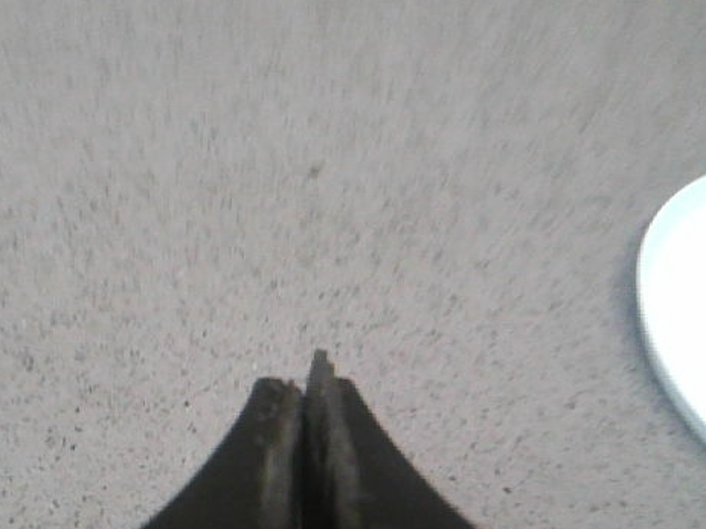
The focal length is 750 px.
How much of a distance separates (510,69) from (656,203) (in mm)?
113

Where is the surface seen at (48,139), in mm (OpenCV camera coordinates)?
(-150, -62, 361)

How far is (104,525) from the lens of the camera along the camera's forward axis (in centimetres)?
25.0

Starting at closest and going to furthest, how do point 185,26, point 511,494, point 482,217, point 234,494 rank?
1. point 234,494
2. point 511,494
3. point 482,217
4. point 185,26

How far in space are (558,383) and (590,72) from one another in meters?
0.205

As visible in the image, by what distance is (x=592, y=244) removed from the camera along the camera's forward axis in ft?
1.134

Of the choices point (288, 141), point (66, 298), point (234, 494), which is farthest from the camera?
point (288, 141)

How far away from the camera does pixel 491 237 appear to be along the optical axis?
1.128 feet

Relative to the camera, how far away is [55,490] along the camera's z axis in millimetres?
255

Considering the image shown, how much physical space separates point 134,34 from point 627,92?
0.274 m

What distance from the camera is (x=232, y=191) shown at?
13.73 inches

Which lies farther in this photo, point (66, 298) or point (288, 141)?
point (288, 141)

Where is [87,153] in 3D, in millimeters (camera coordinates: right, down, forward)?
(-129, -54, 357)

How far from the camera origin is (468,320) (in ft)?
1.029

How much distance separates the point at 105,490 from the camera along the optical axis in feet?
0.843

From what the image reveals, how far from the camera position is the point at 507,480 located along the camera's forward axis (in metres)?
0.272

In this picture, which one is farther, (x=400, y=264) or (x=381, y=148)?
(x=381, y=148)

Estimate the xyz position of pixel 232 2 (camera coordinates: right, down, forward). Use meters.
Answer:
(-0.072, -0.156, 0.444)

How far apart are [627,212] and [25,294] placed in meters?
0.272

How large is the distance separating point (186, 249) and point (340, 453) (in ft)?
0.800

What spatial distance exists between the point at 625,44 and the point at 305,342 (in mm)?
276

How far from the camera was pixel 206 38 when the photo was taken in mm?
420

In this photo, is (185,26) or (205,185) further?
(185,26)
